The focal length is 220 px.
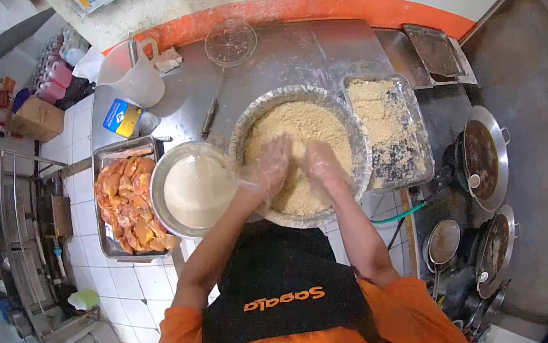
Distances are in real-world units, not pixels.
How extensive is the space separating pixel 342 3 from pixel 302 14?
0.167 metres

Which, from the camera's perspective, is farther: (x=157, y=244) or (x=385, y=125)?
(x=385, y=125)

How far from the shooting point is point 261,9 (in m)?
0.585

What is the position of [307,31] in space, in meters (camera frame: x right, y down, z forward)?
(0.134, -0.515, 0.679)

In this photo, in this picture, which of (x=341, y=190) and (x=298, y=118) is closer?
(x=341, y=190)

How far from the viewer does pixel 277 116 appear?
561mm

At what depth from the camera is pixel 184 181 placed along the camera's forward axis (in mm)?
589

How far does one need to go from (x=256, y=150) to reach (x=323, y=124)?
0.201m

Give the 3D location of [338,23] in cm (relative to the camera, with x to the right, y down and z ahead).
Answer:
(26.9, -58.2, 68.9)

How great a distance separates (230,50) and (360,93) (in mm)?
453

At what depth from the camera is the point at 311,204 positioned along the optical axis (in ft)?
1.754

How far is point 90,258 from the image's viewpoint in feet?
4.323

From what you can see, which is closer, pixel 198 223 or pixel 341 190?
pixel 341 190

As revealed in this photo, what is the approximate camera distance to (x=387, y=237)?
1.347 meters

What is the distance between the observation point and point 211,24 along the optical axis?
591 millimetres

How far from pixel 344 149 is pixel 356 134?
0.197 ft

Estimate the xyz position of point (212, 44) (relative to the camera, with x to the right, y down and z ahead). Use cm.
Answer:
(-20.4, -43.1, 62.3)

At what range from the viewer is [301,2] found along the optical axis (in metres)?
0.584

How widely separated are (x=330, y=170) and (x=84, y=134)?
2235 millimetres

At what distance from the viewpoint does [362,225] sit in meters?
0.381

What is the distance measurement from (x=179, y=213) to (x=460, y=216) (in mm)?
1129
